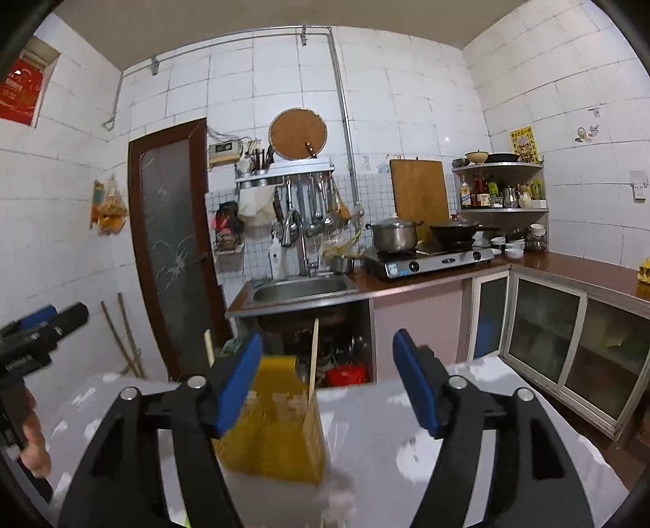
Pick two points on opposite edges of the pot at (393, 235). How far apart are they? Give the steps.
Physical span ~ 18.4 cm
Edges: (394, 216), (394, 252)
Span in pixels = 252 - 216 = 36 px
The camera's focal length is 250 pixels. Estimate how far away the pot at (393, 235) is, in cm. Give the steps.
Distance = focal length * physical span / span in pixels = 250 * 18.4 / 36 = 127.8 cm
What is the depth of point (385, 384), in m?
0.434
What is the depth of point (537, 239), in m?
1.276
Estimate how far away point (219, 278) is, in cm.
150.2
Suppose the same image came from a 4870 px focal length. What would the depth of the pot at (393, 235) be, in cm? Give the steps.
Distance = focal length * physical span / span in pixels = 4870 * 18.4 / 36 = 2489.1 cm
